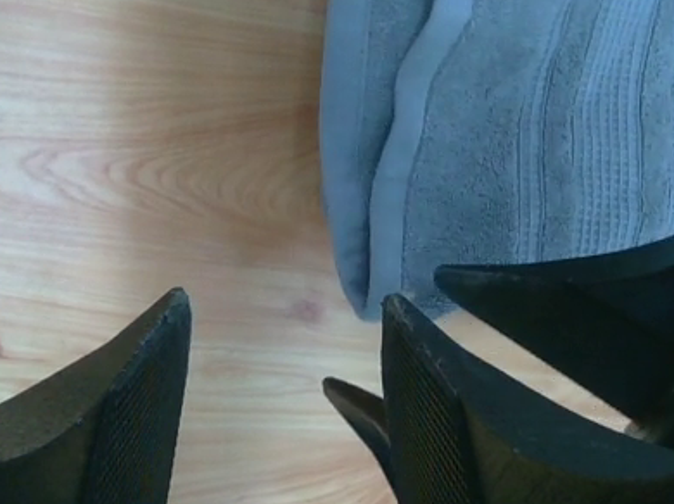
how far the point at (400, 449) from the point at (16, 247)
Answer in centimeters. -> 19.7 cm
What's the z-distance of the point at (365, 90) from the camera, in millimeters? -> About 269 mm.
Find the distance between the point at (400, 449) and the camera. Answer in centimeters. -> The camera is 12.2 cm from the point at (400, 449).
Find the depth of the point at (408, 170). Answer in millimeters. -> Close to 273 mm.
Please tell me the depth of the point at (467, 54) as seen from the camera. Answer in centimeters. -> Close to 27.1 cm.
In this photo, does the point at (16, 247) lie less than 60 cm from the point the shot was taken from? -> yep
